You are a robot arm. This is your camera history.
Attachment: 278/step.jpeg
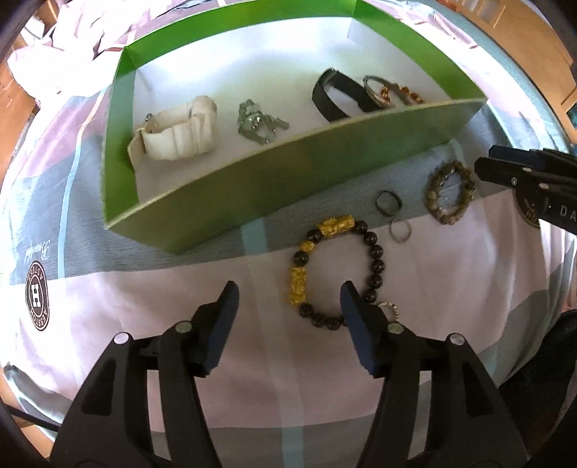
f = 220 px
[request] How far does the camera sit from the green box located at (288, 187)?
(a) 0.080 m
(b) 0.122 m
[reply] b
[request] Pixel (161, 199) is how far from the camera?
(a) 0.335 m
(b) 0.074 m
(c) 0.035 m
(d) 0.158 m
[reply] b
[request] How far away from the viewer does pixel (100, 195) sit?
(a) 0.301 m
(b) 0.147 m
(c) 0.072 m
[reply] b
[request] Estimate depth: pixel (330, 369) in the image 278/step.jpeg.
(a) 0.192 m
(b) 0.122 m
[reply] b
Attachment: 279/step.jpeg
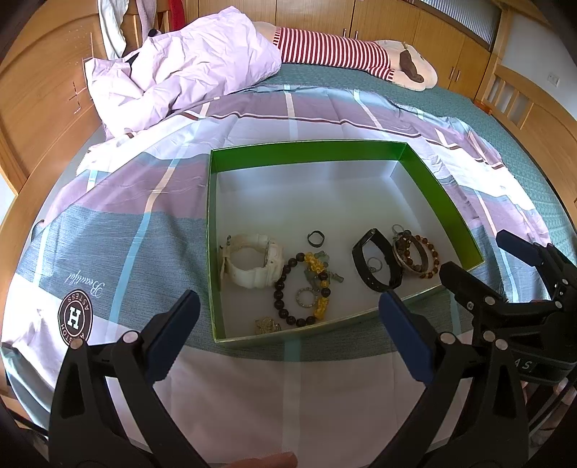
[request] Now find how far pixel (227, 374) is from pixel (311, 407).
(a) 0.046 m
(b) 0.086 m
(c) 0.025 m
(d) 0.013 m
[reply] b
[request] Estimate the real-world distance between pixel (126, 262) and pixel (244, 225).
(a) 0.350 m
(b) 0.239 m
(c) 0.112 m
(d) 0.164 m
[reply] d
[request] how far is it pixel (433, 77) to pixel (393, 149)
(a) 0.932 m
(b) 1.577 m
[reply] a
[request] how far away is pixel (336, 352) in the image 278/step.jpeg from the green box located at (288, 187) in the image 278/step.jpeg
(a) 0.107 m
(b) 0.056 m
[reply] a
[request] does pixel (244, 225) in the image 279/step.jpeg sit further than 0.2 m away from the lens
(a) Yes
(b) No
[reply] a
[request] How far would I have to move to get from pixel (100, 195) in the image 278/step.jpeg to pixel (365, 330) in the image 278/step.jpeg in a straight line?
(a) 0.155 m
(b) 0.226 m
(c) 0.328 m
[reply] b
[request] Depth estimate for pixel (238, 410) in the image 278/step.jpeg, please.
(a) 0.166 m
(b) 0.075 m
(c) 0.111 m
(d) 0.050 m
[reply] c
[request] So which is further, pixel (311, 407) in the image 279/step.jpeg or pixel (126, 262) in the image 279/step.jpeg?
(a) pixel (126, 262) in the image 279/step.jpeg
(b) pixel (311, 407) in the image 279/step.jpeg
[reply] a
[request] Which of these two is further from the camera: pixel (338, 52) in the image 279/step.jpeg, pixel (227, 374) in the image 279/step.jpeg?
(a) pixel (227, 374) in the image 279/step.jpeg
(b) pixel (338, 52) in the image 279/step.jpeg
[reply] b
